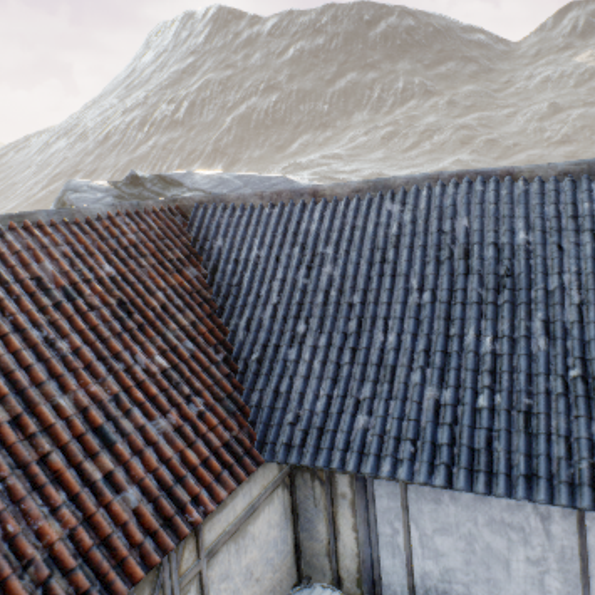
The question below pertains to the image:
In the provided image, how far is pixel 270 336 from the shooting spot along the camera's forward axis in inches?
295

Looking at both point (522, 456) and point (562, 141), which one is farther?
point (562, 141)

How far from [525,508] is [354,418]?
2132 millimetres

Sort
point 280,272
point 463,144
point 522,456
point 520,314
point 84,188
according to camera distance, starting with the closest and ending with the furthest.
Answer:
point 522,456 < point 520,314 < point 280,272 < point 84,188 < point 463,144

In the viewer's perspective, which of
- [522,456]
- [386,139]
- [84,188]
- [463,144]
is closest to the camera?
[522,456]

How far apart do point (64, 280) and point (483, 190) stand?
543 cm

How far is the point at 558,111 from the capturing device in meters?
65.5

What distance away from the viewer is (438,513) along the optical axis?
22.3 ft

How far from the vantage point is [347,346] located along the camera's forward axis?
6.89 m

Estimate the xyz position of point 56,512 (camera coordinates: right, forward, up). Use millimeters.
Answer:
(-1940, 5013, -1690)

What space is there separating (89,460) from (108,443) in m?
0.23

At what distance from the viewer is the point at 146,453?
582cm

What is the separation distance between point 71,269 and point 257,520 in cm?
379

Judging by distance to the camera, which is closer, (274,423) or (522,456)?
(522,456)

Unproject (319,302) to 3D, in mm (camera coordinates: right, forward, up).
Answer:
(326, 7339, -20)

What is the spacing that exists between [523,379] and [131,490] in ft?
13.1

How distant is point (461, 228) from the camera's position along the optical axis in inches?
267

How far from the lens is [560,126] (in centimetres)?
6140

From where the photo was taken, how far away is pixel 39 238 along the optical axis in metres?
7.06

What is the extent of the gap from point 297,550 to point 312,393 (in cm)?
234

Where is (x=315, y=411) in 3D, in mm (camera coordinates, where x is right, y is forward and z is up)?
(258, 6672, -1283)

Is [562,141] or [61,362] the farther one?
[562,141]

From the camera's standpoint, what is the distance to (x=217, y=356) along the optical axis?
7.48 metres
